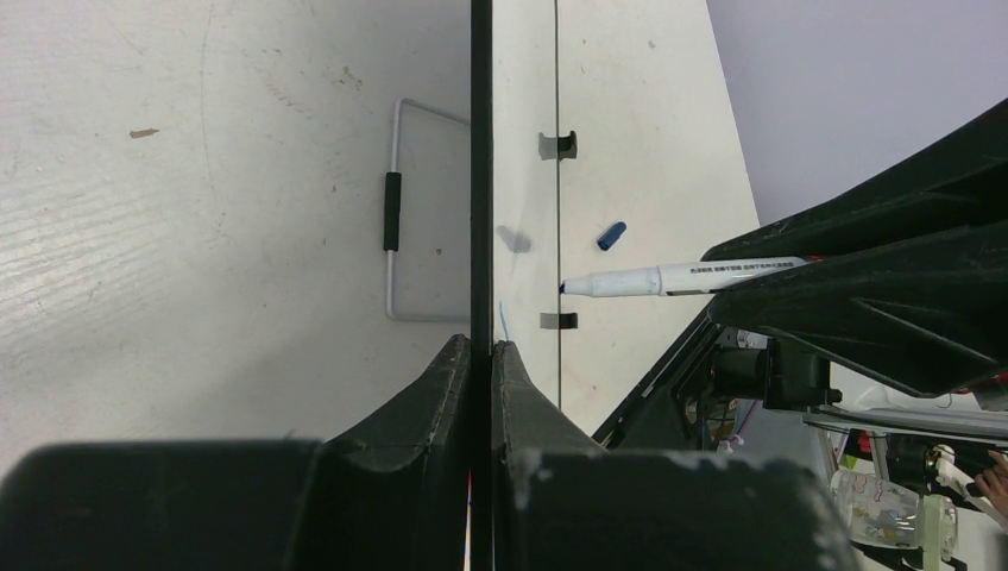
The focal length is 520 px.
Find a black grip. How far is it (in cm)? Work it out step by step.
Location: (394, 177)
Edges: (390, 249), (394, 173)
Size in the image = sqrt((394 - 390)^2 + (249 - 173)^2) = 76 px
Actual size: about 5.2 cm
Depth = focal length * actual size / size in the image = 520 * 5.2 / 76 = 35.6 cm
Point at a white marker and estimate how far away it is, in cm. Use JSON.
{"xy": [701, 276], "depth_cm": 15.6}
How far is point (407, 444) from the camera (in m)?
0.076
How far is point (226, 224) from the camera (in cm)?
27.6
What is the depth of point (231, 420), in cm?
27.2
